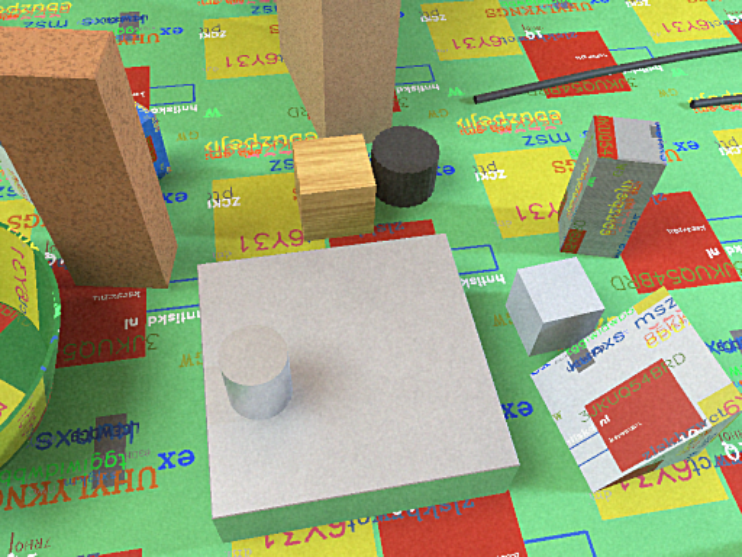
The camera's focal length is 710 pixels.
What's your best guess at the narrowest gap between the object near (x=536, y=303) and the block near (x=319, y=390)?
Approximately 30 mm.
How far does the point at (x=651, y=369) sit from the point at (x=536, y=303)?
Approximately 59 mm.
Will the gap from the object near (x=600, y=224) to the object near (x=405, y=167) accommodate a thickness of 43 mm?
Yes.
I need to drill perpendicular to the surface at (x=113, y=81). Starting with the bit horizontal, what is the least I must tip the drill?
Approximately 0 degrees.
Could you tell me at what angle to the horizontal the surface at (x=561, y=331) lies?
Approximately 90 degrees.
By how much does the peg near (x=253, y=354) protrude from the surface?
Approximately 32 mm.
